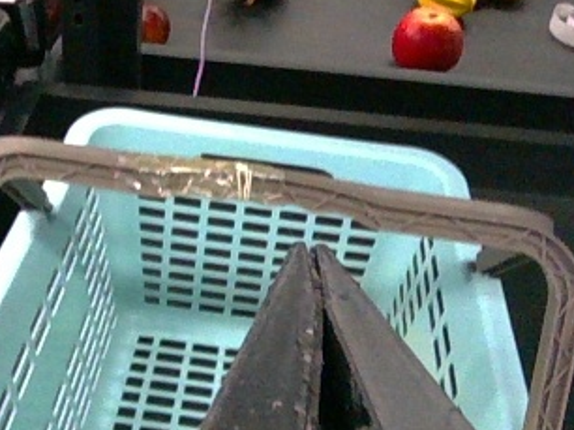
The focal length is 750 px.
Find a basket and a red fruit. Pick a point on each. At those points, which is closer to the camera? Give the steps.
Basket: pixel (120, 293), depth ≈ 64.2 cm
Red fruit: pixel (428, 38), depth ≈ 102.0 cm
Depths: 64.2 < 102.0
Closer: basket
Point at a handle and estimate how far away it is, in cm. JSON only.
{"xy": [15, 160], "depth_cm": 33.8}
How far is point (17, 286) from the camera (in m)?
0.419
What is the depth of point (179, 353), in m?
0.627
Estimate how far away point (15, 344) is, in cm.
41.6
